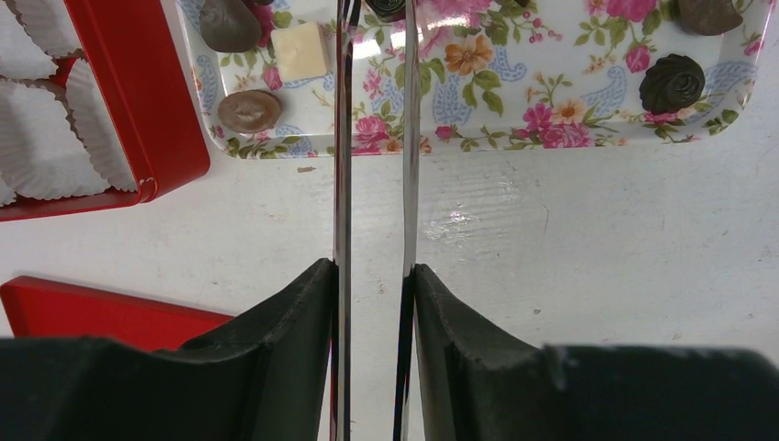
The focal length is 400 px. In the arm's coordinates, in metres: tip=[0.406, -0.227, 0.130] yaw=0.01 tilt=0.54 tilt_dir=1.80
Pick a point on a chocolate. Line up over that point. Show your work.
Chocolate: pixel (674, 80)
Spot straight below the gripper: (405, 189)
Offset right in the picture ~ 0.135 m
Offset up in the picture ~ 0.068 m
Picture right, in the arm's axes = (cos(yaw), sin(yaw)) = (cos(0.01), sin(0.01)) = (1.000, 0.010)
Picture up, in the arm's axes = (-sin(yaw), cos(yaw)) = (-0.010, 1.000)
Move = offset right * picture right + offset up * picture up = 0.135 * (1.000, 0.010) + 0.068 * (-0.010, 1.000) = (0.134, 0.069) m
New position = tip + move = (0.406, -0.227) + (0.134, 0.069) = (0.540, -0.158) m
Length of the move = sqrt(0.134**2 + 0.069**2) = 0.151 m
Lined up before the move (within 0.02 m)? 0.151 >= 0.02, so no
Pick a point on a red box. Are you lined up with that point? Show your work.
Red box: pixel (122, 29)
Spot straight below the gripper: (405, 189)
Offset right in the picture ~ -0.144 m
Offset up in the picture ~ 0.091 m
Picture right, in the arm's axes = (cos(yaw), sin(yaw)) = (cos(0.01), sin(0.01)) = (1.000, 0.010)
Picture up, in the arm's axes = (-sin(yaw), cos(yaw)) = (-0.010, 1.000)
Move = offset right * picture right + offset up * picture up = -0.144 * (1.000, 0.010) + 0.091 * (-0.010, 1.000) = (-0.145, 0.090) m
New position = tip + move = (0.406, -0.227) + (-0.145, 0.090) = (0.261, -0.137) m
Length of the move = sqrt((-0.145)**2 + 0.090**2) = 0.171 m
Lined up (within 0.02 m)? 0.171 >= 0.02, so no
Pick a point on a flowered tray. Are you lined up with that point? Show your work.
Flowered tray: pixel (534, 69)
Spot straight below the gripper: (405, 189)
Offset right in the picture ~ 0.070 m
Offset up in the picture ~ 0.072 m
Picture right, in the arm's axes = (cos(yaw), sin(yaw)) = (cos(0.01), sin(0.01)) = (1.000, 0.010)
Picture up, in the arm's axes = (-sin(yaw), cos(yaw)) = (-0.010, 1.000)
Move = offset right * picture right + offset up * picture up = 0.070 * (1.000, 0.010) + 0.072 * (-0.010, 1.000) = (0.069, 0.073) m
New position = tip + move = (0.406, -0.227) + (0.069, 0.073) = (0.475, -0.154) m
Length of the move = sqrt(0.069**2 + 0.073**2) = 0.100 m
Lined up (within 0.02 m)? 0.100 >= 0.02, so no
